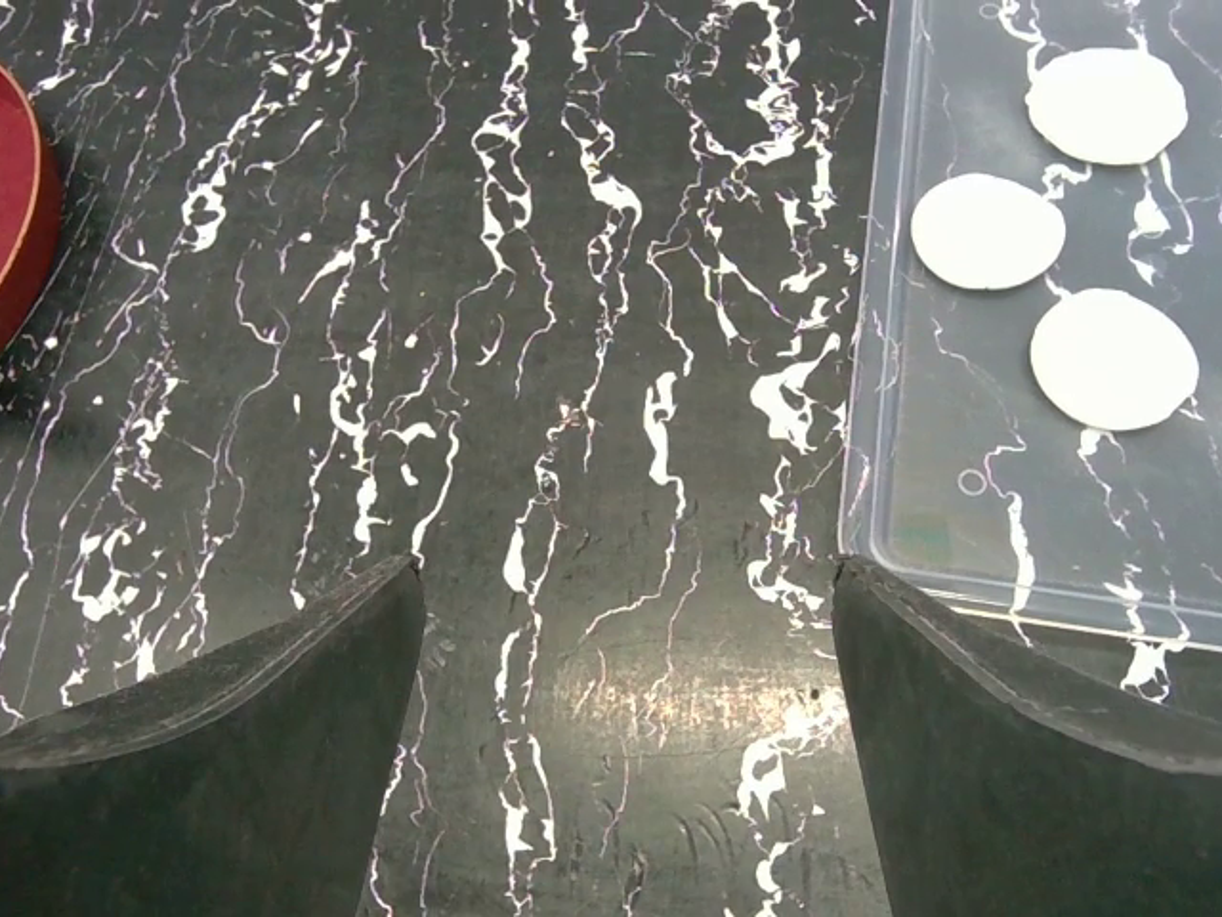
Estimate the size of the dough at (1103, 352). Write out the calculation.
Physical size: about 6.3 cm
Edge pixels: (1056, 305), (1167, 416)
Size in pixels = sqrt((1167 - 1056)^2 + (416 - 305)^2) = 157 px
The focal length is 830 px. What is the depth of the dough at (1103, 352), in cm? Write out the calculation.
Depth = focal length * physical size / size in pixels = 830 * 6.3 / 157 = 33.3 cm
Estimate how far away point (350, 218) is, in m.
0.420
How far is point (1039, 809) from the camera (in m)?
0.073
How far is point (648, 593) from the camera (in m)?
0.328
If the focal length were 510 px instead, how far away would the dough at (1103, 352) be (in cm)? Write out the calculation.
Depth = focal length * physical size / size in pixels = 510 * 6.3 / 157 = 20.5 cm
